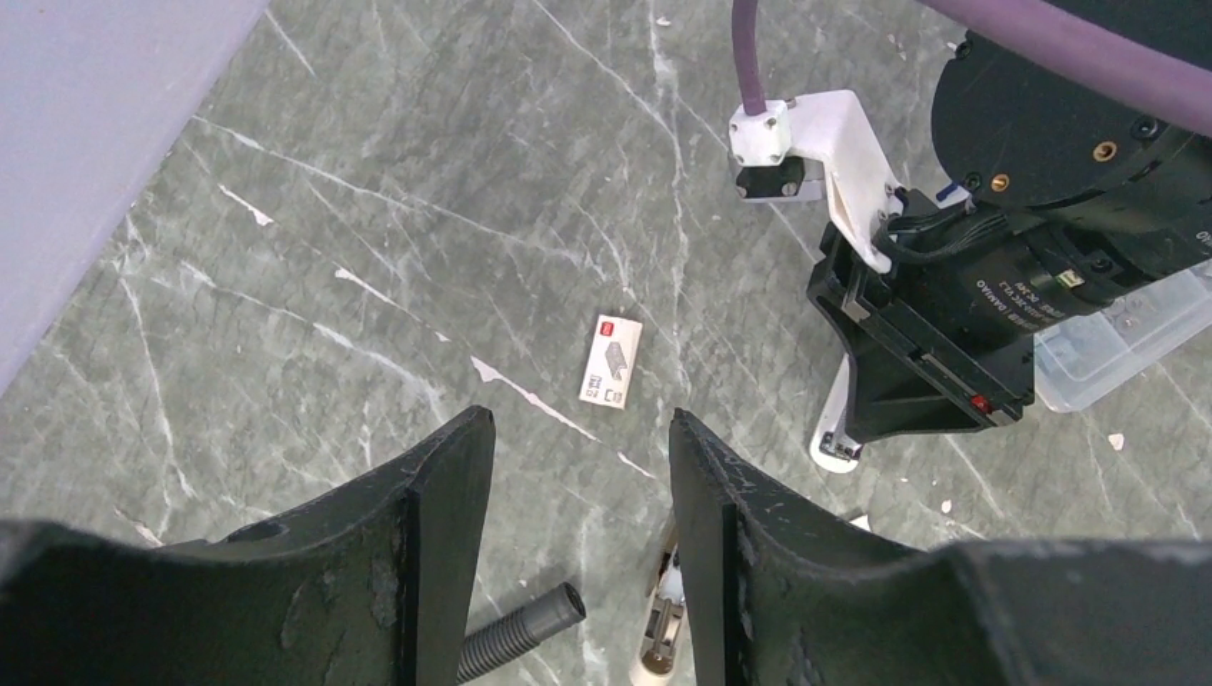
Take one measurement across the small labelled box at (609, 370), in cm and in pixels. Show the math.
Physical size ~ 5.4 cm
Endpoints: (601, 405), (621, 319)
Size in the image = sqrt((621 - 601)**2 + (405 - 319)**2) = 88 px
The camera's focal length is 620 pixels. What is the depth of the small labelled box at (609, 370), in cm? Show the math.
Depth = focal length * physical size / size in the image = 620 * 5.4 / 88 = 38.0 cm
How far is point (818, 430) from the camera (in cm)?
37.9
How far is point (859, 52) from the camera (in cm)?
40.0
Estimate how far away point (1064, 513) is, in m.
0.364
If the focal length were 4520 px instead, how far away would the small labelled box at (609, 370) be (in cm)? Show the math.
Depth = focal length * physical size / size in the image = 4520 * 5.4 / 88 = 277.4 cm
